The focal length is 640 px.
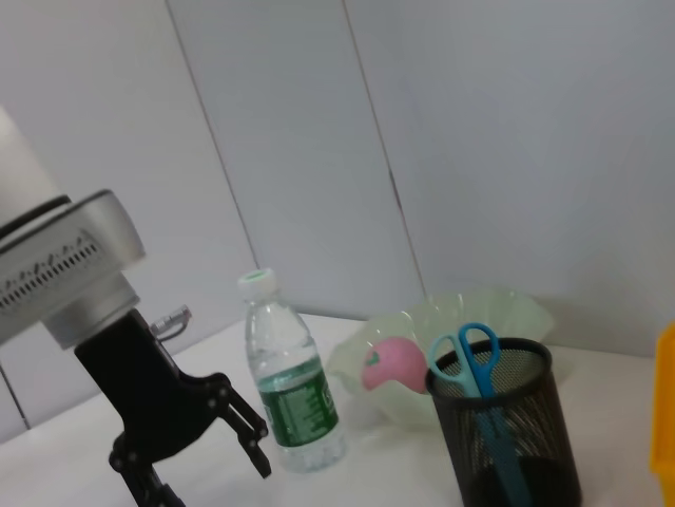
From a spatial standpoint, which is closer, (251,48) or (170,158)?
(251,48)

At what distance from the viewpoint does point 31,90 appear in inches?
33.93

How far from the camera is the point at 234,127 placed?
3.136ft

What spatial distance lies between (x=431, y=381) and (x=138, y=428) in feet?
0.665

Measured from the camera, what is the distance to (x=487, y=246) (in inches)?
26.17

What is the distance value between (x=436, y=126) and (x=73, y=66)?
54.2 cm

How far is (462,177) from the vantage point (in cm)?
65.4

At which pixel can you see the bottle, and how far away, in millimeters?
[288,375], 534 millimeters

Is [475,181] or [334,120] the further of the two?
[334,120]

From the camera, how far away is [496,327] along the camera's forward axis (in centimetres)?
65.7

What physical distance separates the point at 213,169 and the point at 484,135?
53.3 centimetres

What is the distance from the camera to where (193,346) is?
3.271 feet

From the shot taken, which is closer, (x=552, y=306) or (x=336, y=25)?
(x=552, y=306)

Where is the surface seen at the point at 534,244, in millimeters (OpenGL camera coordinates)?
(183, 10, -618)

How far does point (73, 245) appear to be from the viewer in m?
0.390

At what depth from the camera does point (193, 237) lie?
100.6cm

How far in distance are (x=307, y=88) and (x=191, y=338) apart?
0.449 m

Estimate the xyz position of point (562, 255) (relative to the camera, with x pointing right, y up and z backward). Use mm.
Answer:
(203, 0, -599)
